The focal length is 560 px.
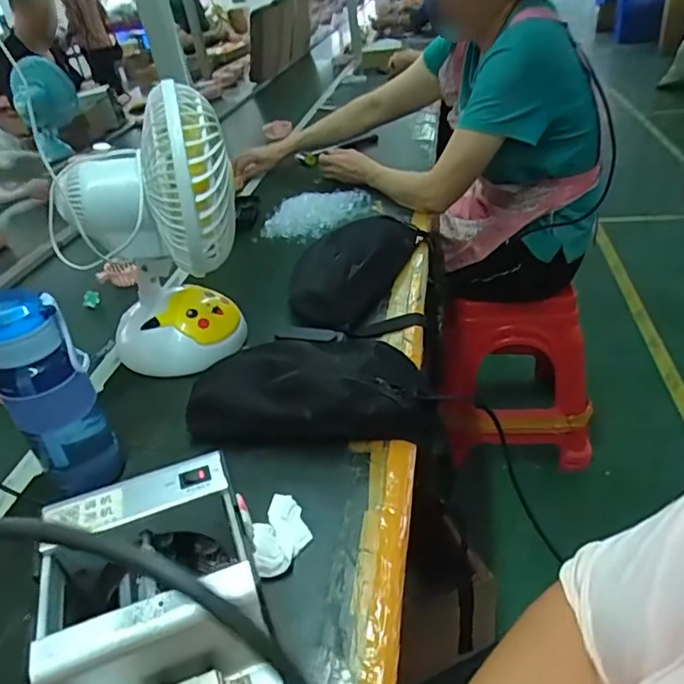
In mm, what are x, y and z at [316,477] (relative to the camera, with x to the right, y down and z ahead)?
(-26, 136, 565)

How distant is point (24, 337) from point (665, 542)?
485mm

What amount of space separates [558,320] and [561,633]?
96.7 centimetres

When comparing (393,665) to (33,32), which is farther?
(33,32)

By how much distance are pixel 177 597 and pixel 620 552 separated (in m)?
0.253

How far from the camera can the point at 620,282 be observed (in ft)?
7.180

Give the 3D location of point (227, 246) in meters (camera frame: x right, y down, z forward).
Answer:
(-0.126, -0.105, 0.616)

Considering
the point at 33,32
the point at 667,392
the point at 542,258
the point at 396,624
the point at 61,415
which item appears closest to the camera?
the point at 396,624

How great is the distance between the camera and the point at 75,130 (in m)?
1.679

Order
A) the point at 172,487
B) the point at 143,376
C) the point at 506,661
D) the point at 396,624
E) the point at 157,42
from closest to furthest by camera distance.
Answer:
the point at 506,661, the point at 172,487, the point at 396,624, the point at 143,376, the point at 157,42

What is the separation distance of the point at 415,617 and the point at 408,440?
1.513 ft

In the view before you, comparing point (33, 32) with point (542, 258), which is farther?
point (33, 32)

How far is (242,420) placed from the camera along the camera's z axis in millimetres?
580

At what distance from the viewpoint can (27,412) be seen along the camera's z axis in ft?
1.656

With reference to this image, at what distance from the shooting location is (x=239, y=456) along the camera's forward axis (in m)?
0.596

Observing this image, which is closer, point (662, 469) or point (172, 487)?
point (172, 487)

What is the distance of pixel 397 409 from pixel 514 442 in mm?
897

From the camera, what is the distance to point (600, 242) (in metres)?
2.334

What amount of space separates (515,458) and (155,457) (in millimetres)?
1018

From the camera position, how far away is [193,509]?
37.7 centimetres

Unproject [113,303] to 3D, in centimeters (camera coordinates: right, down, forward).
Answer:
(-38.8, -6.5, 95.2)

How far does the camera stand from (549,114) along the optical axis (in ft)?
3.238

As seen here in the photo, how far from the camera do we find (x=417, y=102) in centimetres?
119.8
